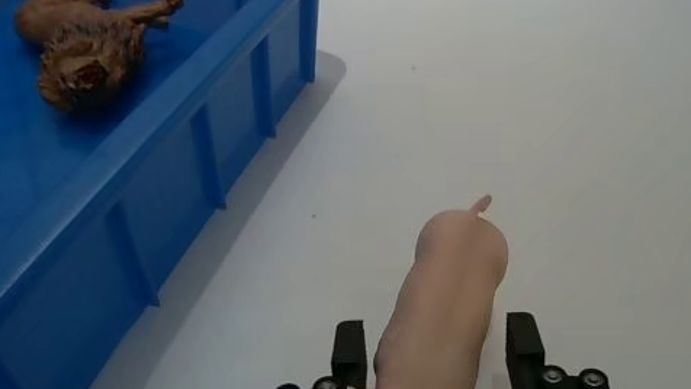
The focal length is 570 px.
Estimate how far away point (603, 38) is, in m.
0.369
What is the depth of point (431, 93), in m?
0.306
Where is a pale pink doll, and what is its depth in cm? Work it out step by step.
Pixel: (440, 317)
Opposite edges: (389, 319), (483, 345)
Span in pixels = √((483 - 389)² + (345 - 319)²) = 98 px
Actual span ≈ 2.8 cm
Depth = focal length · actual span / span in pixels = 570 · 2.8 / 98 = 16.3 cm
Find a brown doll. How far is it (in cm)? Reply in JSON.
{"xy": [87, 38], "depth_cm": 23.1}
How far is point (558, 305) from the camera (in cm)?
22.2
